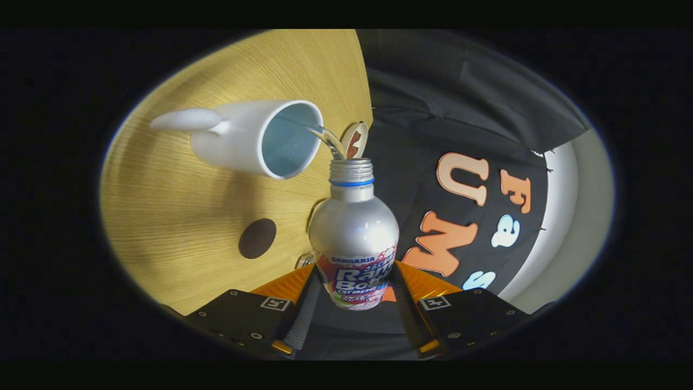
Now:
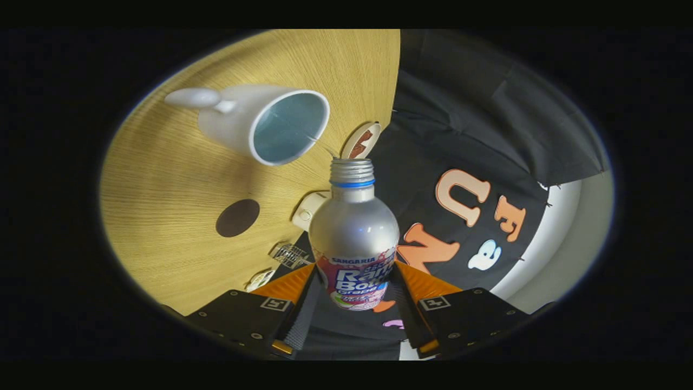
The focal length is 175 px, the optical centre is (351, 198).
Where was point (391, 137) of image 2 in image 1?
[379, 133]
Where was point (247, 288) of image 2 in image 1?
hidden
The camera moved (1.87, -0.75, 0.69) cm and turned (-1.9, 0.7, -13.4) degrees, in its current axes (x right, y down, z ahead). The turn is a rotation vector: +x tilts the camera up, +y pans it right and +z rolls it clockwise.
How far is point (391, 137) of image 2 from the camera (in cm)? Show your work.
In image 1: (379, 133)
Lens distortion: too large to triangulate
Estimated depth ≈ 81.0 cm
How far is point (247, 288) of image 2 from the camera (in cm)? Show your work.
In image 1: hidden, so can't triangulate
Estimated depth ≈ 45.1 cm
